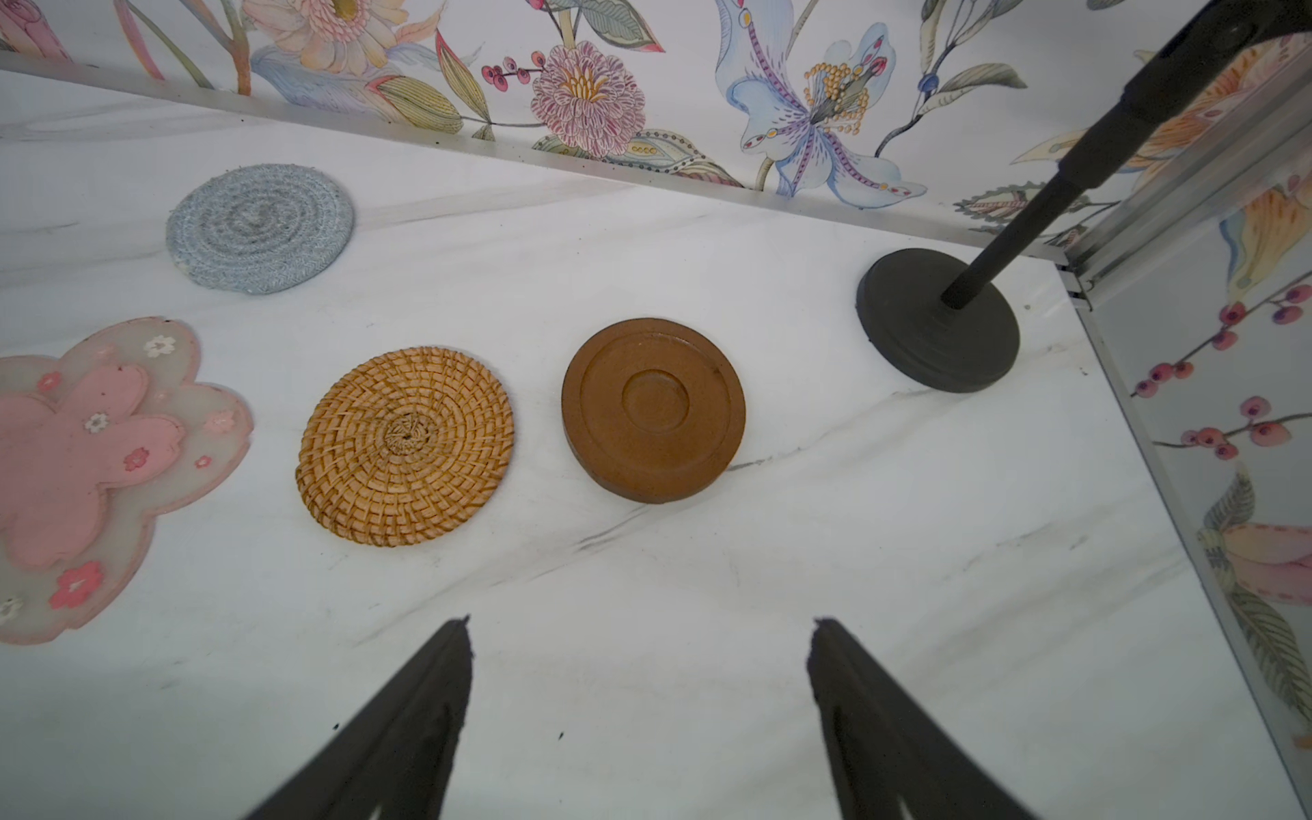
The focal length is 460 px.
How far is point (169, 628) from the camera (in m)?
0.197
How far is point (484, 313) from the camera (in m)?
0.294
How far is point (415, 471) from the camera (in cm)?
23.7
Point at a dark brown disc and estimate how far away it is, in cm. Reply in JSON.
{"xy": [653, 408], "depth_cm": 27.2}
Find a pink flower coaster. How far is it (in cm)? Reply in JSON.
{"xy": [120, 439], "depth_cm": 22.8}
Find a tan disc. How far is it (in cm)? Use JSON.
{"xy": [407, 439], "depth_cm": 24.6}
